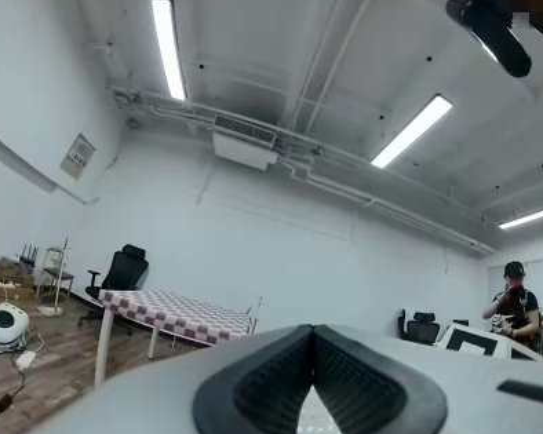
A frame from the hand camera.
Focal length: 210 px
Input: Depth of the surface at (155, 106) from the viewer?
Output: In this image, the depth of the surface at (155, 106) is roughly 10ft.
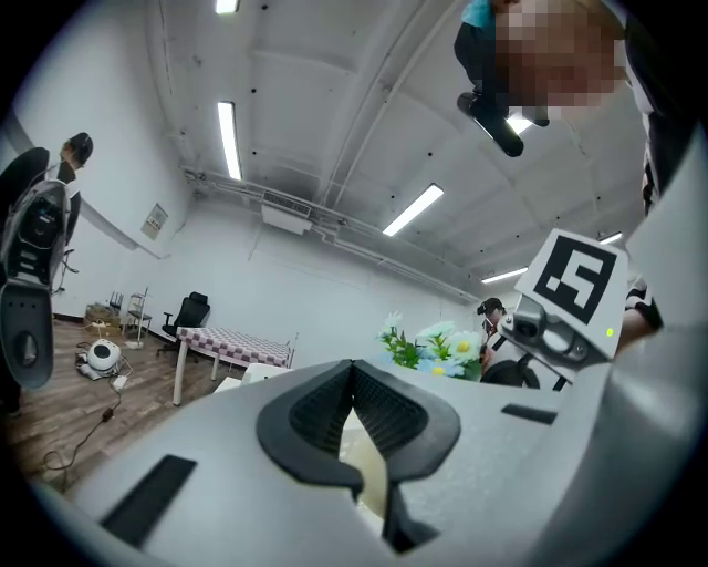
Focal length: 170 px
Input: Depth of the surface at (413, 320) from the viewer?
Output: In this image, the depth of the surface at (413, 320) is roughly 14ft.
